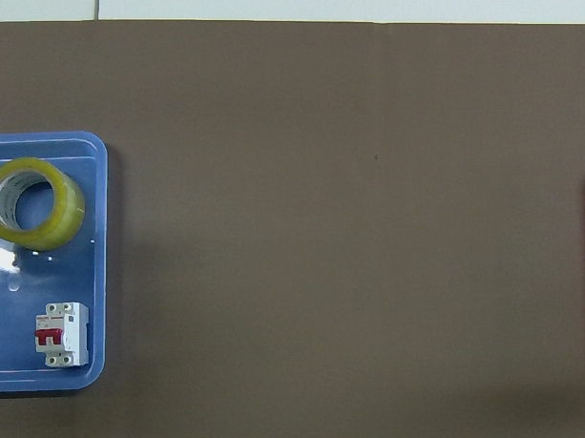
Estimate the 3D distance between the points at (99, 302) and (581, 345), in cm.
62.3
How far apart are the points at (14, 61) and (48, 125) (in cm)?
10.4
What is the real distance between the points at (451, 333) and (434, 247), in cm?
11.5
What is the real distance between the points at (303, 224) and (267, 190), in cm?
6.8
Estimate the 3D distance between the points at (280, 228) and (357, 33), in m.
0.290
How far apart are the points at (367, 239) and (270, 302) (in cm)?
15.2
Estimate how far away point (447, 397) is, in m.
0.844
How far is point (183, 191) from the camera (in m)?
0.876
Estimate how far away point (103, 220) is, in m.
0.837
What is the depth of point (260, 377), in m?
0.845
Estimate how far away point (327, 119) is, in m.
0.884
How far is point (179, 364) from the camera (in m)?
0.850
